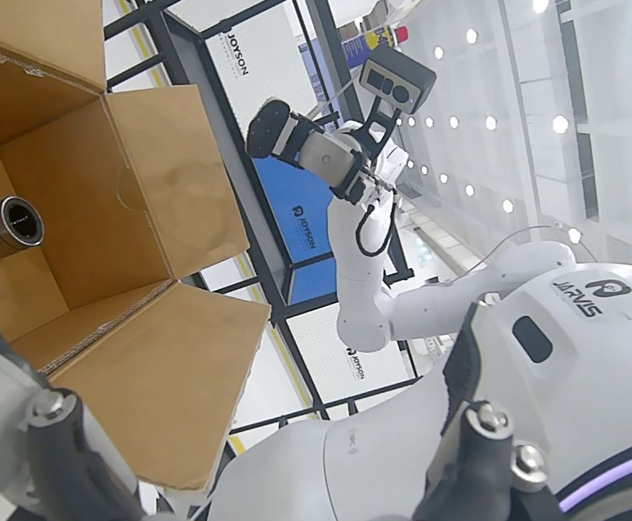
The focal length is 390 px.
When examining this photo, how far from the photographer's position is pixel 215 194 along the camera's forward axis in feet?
1.75

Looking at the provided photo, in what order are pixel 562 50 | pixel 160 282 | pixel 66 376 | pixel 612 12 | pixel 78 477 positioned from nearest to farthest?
1. pixel 78 477
2. pixel 66 376
3. pixel 160 282
4. pixel 612 12
5. pixel 562 50

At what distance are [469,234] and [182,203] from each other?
6.57m

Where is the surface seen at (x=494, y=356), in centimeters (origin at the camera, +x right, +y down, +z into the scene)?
(4.8, 2.6, 10.7)

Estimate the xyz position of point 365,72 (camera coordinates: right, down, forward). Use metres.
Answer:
(0.049, -0.185, 0.401)

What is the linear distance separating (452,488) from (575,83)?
228.15 inches

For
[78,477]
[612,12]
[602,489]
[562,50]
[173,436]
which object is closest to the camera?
[78,477]

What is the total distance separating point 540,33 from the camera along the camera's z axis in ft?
15.44

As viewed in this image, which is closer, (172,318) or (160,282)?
(172,318)

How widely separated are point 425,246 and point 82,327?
6394 mm

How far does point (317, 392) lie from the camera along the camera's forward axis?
3731mm

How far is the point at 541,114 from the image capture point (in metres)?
5.13

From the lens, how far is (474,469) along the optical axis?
6.9 centimetres

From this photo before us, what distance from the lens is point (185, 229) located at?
1.611 ft

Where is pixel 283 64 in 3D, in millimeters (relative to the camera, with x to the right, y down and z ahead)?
(-247, -1466, 3007)

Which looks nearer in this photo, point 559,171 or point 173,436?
point 173,436

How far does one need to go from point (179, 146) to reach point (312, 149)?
193 mm

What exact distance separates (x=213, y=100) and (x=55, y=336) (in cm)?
95.8

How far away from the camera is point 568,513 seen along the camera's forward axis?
30.7cm

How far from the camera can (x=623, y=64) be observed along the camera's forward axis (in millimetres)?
4088

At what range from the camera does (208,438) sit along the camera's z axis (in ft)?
0.70

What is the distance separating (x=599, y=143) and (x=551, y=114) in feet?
2.17

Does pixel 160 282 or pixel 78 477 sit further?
pixel 160 282
